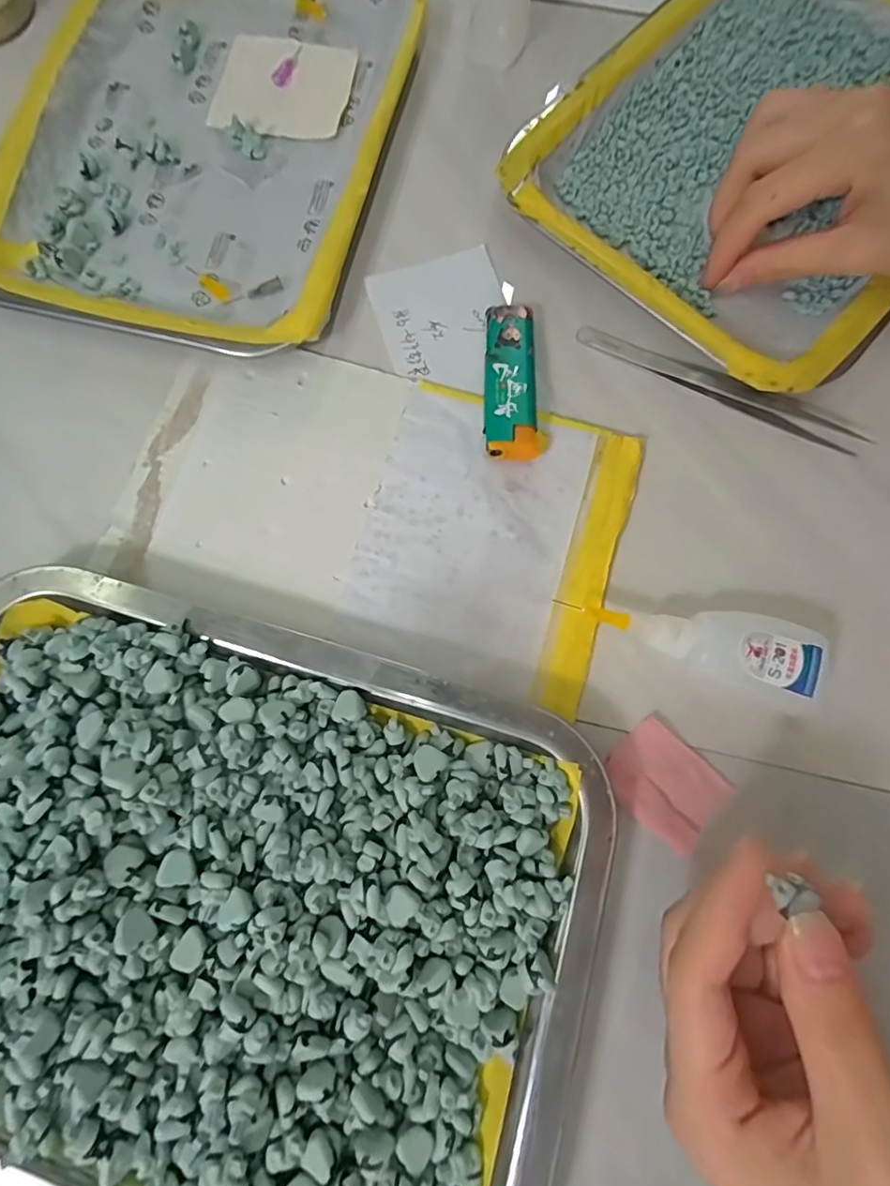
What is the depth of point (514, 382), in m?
0.252
